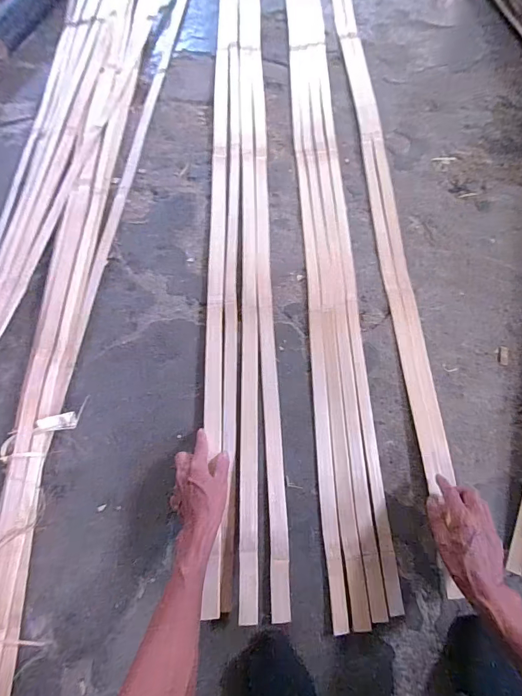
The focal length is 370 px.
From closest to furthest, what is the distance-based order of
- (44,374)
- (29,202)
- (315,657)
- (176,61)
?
1. (315,657)
2. (44,374)
3. (29,202)
4. (176,61)

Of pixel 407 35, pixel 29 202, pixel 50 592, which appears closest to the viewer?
pixel 50 592

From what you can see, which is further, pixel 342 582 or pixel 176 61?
pixel 176 61

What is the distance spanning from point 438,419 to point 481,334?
18.8 centimetres

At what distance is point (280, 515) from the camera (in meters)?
0.555

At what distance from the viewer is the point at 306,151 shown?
86.1 centimetres

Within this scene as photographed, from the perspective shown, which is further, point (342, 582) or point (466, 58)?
point (466, 58)

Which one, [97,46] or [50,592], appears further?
[97,46]

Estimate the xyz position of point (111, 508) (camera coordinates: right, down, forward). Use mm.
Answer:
(-233, 257, 606)

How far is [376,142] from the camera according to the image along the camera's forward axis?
0.845 metres

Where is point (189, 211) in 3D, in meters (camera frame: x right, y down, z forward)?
(-0.151, -0.295, 0.847)

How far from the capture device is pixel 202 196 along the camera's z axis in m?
0.858

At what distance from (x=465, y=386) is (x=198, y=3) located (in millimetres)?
1318

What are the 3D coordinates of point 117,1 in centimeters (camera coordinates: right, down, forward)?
(-40.0, -98.7, 116.0)

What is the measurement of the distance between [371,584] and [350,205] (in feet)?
2.282

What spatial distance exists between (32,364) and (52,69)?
86.9cm

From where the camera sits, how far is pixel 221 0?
114.6cm

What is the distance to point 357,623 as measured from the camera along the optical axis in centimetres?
48.1

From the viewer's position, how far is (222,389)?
64.9cm

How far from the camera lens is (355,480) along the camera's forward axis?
1.829 ft

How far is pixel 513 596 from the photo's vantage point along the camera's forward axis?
384 millimetres

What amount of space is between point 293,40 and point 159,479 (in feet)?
3.756

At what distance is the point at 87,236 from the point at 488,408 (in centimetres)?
84.0
